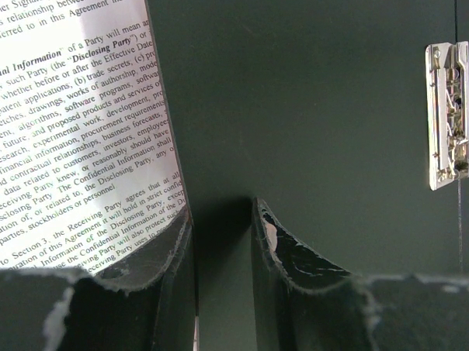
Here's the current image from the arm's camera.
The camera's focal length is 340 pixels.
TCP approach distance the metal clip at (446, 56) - 0.117 metres
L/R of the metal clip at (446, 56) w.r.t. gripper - right
